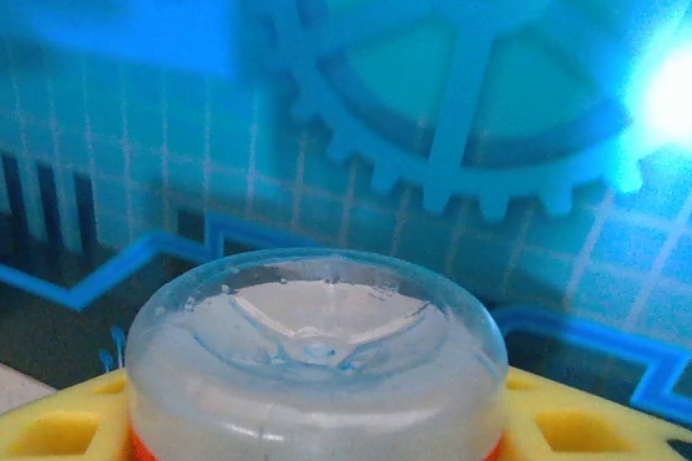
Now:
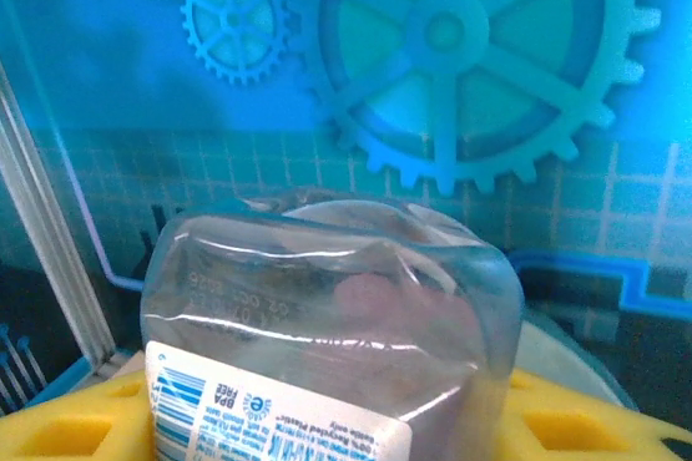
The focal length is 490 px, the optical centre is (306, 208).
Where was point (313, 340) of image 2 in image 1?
moved
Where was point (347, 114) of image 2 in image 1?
[314, 67]
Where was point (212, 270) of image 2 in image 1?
moved
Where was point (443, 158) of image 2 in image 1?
[442, 159]
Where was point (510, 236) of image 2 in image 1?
[508, 284]
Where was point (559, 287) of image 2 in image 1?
[556, 362]
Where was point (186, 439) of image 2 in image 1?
moved
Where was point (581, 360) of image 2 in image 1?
out of view
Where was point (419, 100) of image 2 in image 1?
[428, 65]
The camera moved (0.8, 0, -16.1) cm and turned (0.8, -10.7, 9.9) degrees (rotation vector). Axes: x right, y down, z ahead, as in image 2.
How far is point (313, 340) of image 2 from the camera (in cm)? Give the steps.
Match in image 1: it moved, so can't triangulate
Estimated depth ~ 6.5 cm
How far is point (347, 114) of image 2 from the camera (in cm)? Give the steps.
Match in image 1: (314, 67)
Lens distortion: small
Without the rotation = (314, 67) rotated by (-0.8, 10.7, -9.9) degrees = (382, 65)
Shift in y = 65 - 114 = -49 px
Pixels from centre = 65 - 208 = -143 px
Depth = (focal length * move down - pixels from centre * move ahead) / shift = (490 * 0 - (-143) * (-16.1)) / (-49) = (0 - 2302.3) / (-49) = -2302.3 / (-49) = 47.0 cm
